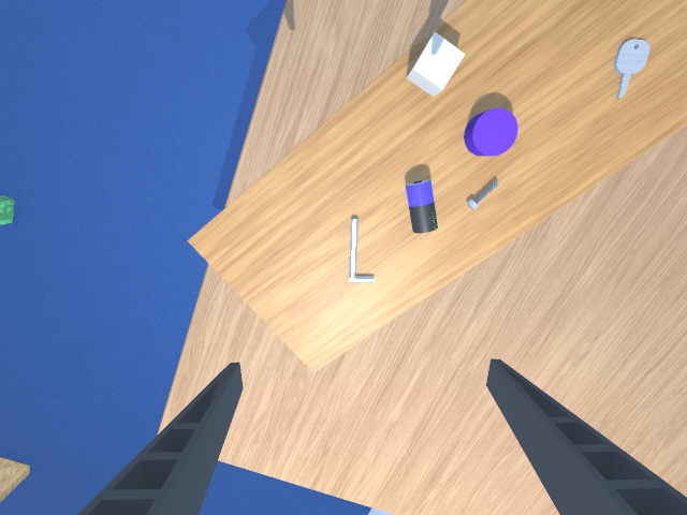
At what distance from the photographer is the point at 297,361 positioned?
15.52 inches

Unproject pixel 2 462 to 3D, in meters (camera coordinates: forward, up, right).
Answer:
(1.530, -1.021, -1.692)

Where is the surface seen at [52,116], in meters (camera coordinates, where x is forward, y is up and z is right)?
(1.071, 0.491, -1.013)

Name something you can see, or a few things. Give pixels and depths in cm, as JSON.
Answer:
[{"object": "bolt", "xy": [481, 196], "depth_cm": 32.1}, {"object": "cylinder", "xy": [491, 132], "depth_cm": 28.9}, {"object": "hex key", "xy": [353, 255], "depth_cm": 34.3}, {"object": "cube", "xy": [435, 64], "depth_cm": 26.4}, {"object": "battery", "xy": [422, 206], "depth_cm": 30.7}]

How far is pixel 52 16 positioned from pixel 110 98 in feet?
0.884

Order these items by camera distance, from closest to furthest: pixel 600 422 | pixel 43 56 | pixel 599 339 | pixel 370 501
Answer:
pixel 599 339 → pixel 600 422 → pixel 370 501 → pixel 43 56

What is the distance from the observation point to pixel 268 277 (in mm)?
359

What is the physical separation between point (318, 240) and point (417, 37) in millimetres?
218

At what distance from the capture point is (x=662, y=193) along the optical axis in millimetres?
327

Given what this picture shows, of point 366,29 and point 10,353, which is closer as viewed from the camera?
point 366,29

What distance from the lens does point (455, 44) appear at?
287 millimetres

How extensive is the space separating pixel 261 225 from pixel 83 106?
46.63 inches

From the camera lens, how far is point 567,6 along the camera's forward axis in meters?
0.278

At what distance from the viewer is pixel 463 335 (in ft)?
1.249

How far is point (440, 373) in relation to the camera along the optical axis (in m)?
0.398

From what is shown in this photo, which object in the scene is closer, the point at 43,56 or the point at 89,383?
the point at 43,56

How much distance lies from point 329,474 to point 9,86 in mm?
1548

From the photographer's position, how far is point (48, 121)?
3.532 ft
